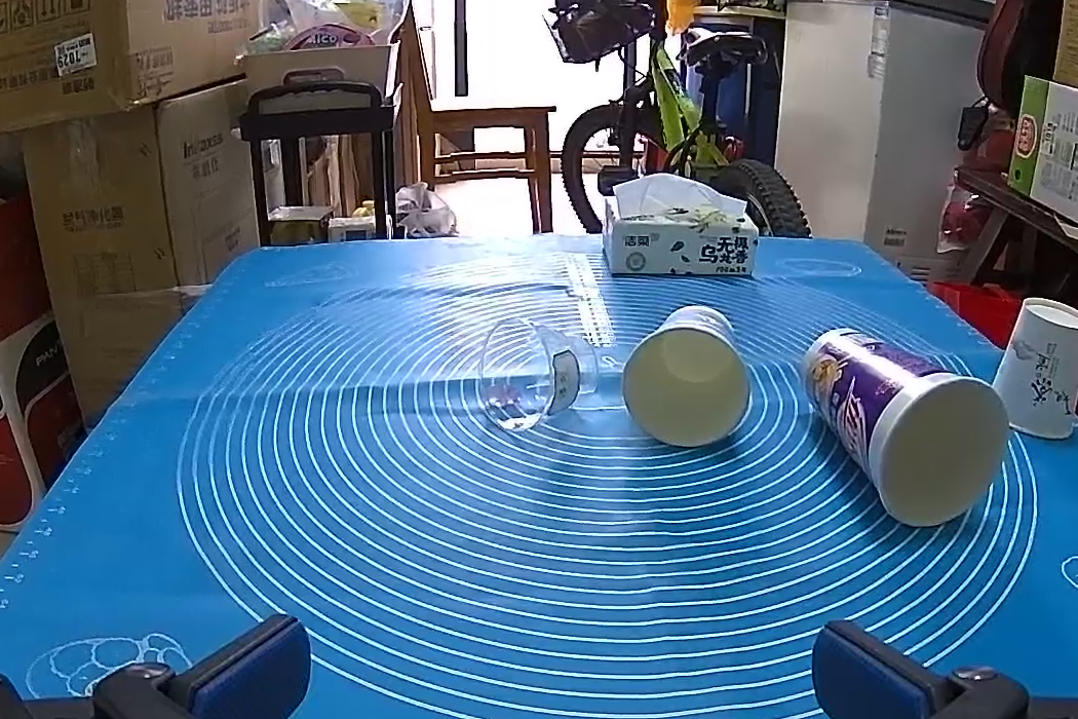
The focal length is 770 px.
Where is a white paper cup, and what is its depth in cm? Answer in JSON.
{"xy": [687, 388], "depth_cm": 41.2}
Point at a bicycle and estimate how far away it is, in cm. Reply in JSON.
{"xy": [595, 32], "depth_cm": 150.8}
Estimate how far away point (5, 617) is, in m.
0.286
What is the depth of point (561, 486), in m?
0.394
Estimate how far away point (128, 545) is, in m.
0.338
